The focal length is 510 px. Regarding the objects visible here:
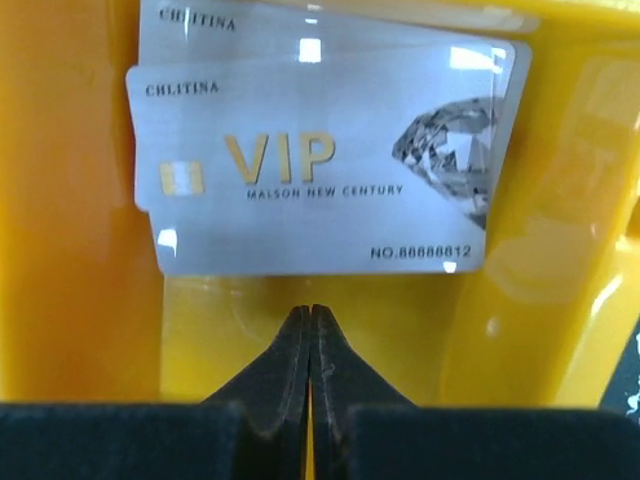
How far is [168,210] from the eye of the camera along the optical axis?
0.132 metres

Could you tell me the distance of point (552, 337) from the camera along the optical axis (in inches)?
3.59

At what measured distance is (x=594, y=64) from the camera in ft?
0.292

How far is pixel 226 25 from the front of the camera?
11.6 cm

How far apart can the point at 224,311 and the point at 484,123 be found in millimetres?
104

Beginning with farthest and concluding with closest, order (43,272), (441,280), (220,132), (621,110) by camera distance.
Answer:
(441,280) → (220,132) → (43,272) → (621,110)

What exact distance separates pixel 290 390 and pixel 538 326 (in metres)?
0.050

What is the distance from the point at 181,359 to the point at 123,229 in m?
0.064

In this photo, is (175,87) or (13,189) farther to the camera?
(175,87)

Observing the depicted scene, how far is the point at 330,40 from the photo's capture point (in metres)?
0.115

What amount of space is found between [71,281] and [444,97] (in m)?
0.095

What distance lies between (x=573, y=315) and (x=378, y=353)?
0.309 feet

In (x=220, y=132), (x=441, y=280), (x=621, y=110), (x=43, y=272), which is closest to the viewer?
(x=621, y=110)

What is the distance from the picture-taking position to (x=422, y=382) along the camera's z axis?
0.571 ft

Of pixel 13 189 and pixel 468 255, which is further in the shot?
pixel 468 255

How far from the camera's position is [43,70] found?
9.3 cm

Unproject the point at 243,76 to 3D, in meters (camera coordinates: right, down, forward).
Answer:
(-0.018, -0.038, 0.120)

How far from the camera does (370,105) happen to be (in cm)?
11.8

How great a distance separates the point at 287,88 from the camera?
119 mm

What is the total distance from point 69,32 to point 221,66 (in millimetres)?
33

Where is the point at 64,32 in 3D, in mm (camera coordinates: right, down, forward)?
(-49, -40, 97)

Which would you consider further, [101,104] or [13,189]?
[101,104]

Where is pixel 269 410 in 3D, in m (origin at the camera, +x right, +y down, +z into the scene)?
(-0.007, 0.025, 0.074)
